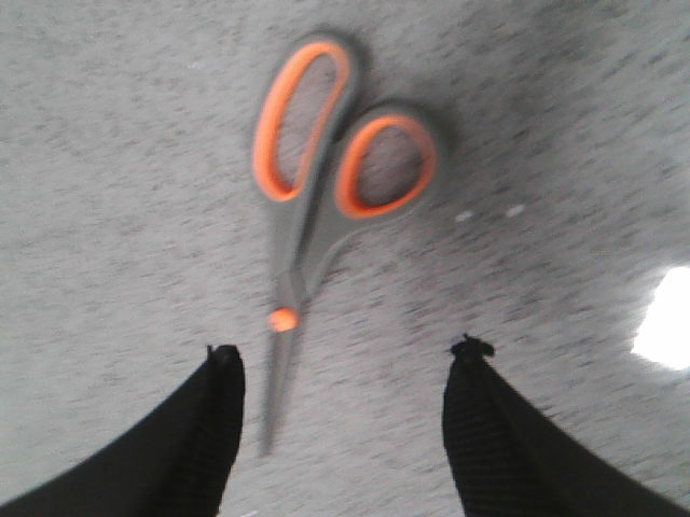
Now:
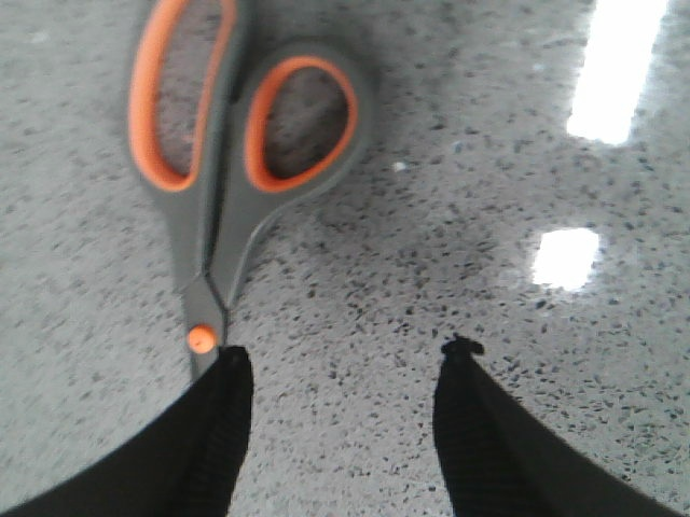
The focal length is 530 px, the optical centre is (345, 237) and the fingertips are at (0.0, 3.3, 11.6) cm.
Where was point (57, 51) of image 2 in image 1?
[210, 77]
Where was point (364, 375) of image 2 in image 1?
[412, 382]
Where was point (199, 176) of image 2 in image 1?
[299, 192]
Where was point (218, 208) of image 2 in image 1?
[309, 220]
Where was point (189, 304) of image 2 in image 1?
[279, 289]
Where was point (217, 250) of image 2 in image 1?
[306, 252]
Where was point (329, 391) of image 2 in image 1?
[379, 388]
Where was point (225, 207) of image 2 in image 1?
[315, 221]
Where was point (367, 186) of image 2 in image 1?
[433, 228]
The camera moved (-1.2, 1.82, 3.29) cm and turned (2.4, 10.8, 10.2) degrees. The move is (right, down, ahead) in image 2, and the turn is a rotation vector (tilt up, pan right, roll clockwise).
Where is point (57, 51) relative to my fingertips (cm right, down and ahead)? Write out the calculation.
Same point in image 1: (210, 77)
Lens distortion: small
Corrected for the turn = (210, 77) rotated by (-2.4, -10.8, -10.2) degrees = (73, 127)
Disparity in y = 127 - 51 = 76 px
Pixels from centre = 127 - 237 = -110 px
Depth = (focal length * move down - pixels from centre * move ahead) / disparity = (530 * 1.82 - (-110) * 3.29) / 76 = (964.6 - (-361.9)) / 76 = 1326.5 / 76 = 17.5 cm
Right of the camera = (x - centre x) * depth / focal length = (57 - 345) * 17.5 / 530 = -9.5 cm
Down from the camera = (y - centre y) * depth / focal length = (51 - 237) * 17.5 / 530 = -6.1 cm
Offset = (right, down, depth) - fingertips = (-9.5, -6.1, 17.5) - (0.0, 3.3, 11.6) = (-9.5, -9.4, 5.9) cm
Would the fingertips close on that exact spot? no
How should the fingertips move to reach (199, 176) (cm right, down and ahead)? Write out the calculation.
Same point in image 1: (299, 192)
Lens distortion: small
Corrected for the turn = (299, 192) rotated by (-2.4, -10.8, -10.2) degrees = (191, 231)
Disparity in y = 231 - 176 = 55 px
Pixels from centre = 231 - 237 = -6 px
Depth = (focal length * move down - pixels from centre * move ahead) / disparity = (530 * 1.82 - (-6) * 3.29) / 55 = (964.6 - (-19.74)) / 55 = 984.34 / 55 = 17.9 cm
Right of the camera = (x - centre x) * depth / focal length = (199 - 345) * 17.9 / 530 = -4.9 cm
Down from the camera = (y - centre y) * depth / focal length = (176 - 237) * 17.9 / 530 = -2.1 cm
Offset = (right, down, depth) - fingertips = (-4.9, -2.1, 17.9) - (0.0, 3.3, 11.6) = (-4.9, -5.4, 6.3) cm
Would the fingertips close on that exact spot? no
